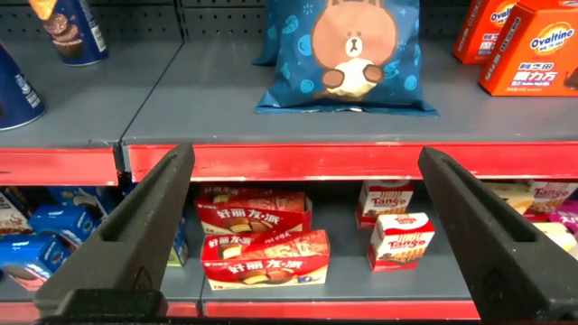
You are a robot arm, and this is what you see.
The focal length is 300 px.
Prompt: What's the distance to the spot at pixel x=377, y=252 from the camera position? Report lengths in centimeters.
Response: It's 60.0 centimeters away.

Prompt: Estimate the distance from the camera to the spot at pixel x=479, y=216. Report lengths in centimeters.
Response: Roughly 8.7 centimeters.

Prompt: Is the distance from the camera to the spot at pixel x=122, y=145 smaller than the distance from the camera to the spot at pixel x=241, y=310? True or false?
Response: True

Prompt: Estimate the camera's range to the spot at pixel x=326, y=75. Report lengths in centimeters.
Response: The spot at pixel x=326, y=75 sits about 30.8 centimeters away.

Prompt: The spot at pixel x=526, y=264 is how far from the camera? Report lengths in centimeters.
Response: I'd say 7.1 centimeters.

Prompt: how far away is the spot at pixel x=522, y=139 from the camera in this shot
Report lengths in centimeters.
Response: Its depth is about 32.0 centimeters.

